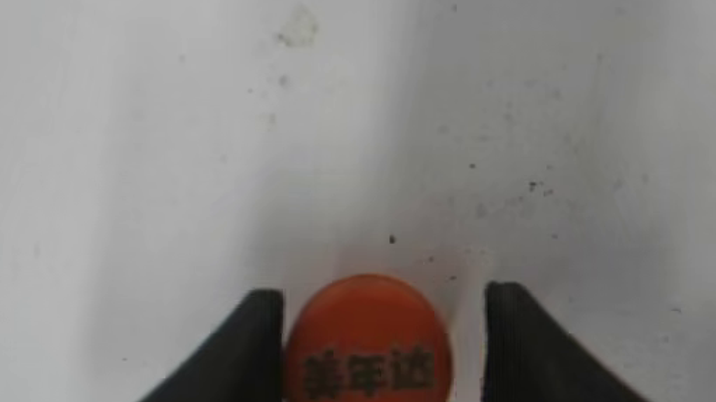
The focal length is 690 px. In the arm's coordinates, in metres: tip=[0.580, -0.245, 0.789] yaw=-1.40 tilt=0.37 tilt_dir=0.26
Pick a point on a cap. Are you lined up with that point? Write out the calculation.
Cap: at (369, 366)
Going straight down, the gripper lands at: (385, 339)
Offset right in the picture ≈ -0.002 m
Offset up in the picture ≈ -0.001 m
Picture right, in the arm's axes = (cos(yaw), sin(yaw)) = (cos(-1.40), sin(-1.40)) = (0.170, -0.985)
Picture up, in the arm's axes = (-sin(yaw), cos(yaw)) = (0.985, 0.170)
Move = offset right × picture right + offset up × picture up = -0.002 × (0.170, -0.985) + (-0.001) × (0.985, 0.170) = (-0.001, 0.002) m
Target = tip + move = (0.580, -0.245) + (-0.001, 0.002) = (0.579, -0.243) m
Distance to move = √((-0.001)² + 0.002²) = 0.002 m
Lined up (within 0.02 m)? 0.002 < 0.02, so yes
